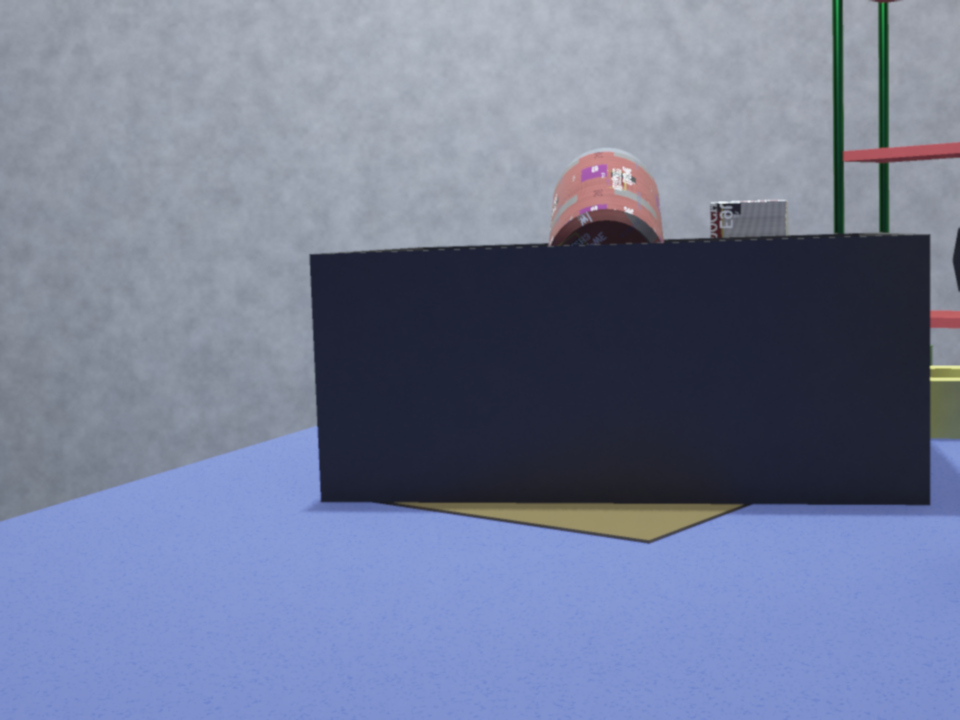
(1) If I'm looking through this camera, how far away is point (781, 21) in cm?
Solution: ~349 centimeters.
(2) What depth would a depth sensor at the camera report for point (783, 19) in cm?
Solution: ~349 centimeters.
(3) point (3, 446) further than 260 centimeters from cam
Answer yes or no.
Solution: Yes.
